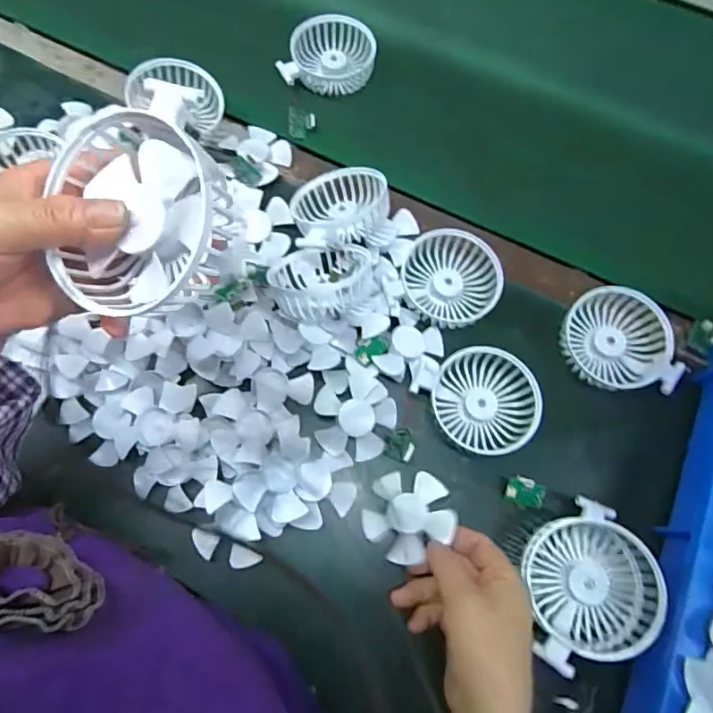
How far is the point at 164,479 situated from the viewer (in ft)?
1.317

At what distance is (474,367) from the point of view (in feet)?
1.472

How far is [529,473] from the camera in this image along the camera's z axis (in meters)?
0.420

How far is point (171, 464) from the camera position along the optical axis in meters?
0.404

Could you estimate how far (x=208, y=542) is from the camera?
393mm

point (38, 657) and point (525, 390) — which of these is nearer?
point (38, 657)

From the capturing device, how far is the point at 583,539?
0.392 meters

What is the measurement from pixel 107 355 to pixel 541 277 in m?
0.399

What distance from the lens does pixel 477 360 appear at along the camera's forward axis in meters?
0.450

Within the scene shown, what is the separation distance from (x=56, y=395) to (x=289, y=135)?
13.25 inches

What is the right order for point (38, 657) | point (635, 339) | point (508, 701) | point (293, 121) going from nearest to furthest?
point (38, 657)
point (508, 701)
point (635, 339)
point (293, 121)

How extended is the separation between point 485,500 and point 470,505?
0.013 m

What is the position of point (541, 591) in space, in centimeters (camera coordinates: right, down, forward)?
(14.0, 17.8, 38.0)

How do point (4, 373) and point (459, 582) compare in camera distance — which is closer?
point (4, 373)

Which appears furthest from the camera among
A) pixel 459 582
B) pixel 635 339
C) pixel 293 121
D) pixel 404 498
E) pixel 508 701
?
pixel 293 121

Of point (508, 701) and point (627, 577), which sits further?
point (627, 577)

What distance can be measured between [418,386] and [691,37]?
57.9 centimetres

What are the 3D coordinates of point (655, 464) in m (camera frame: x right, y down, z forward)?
(0.250, 0.090, 0.422)

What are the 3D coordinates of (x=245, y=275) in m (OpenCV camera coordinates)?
(-0.097, -0.070, 0.439)

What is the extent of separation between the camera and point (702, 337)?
1.488ft

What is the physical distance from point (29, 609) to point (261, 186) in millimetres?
391

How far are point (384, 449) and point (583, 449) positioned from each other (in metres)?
0.171

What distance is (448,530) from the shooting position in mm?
386
